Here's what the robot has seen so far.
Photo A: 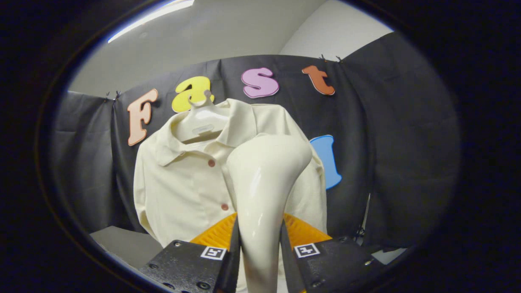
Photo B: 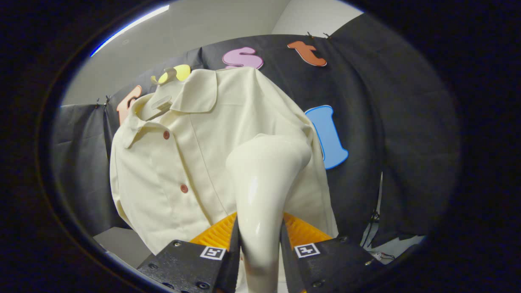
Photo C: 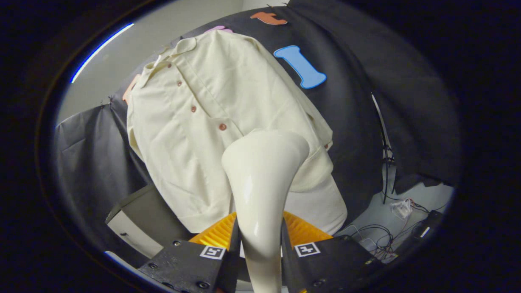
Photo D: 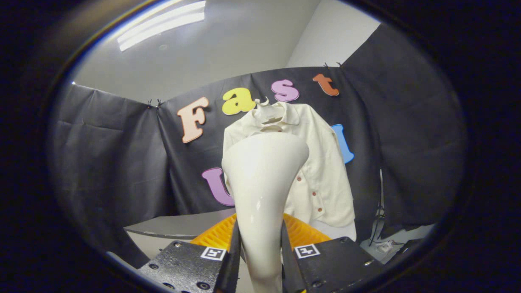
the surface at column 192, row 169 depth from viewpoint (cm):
75.5
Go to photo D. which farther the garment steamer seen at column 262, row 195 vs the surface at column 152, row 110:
surface at column 152, row 110
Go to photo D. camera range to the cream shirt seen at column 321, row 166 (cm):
42.3
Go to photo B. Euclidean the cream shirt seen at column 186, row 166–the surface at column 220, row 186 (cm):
5.9
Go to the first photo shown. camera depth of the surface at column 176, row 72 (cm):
60.3
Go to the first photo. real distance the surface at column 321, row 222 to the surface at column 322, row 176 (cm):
12.3
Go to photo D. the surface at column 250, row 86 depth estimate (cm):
91.2
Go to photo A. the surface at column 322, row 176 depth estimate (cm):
28.5
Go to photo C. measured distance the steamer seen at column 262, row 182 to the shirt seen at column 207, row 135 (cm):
19.3
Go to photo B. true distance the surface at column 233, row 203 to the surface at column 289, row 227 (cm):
9.6
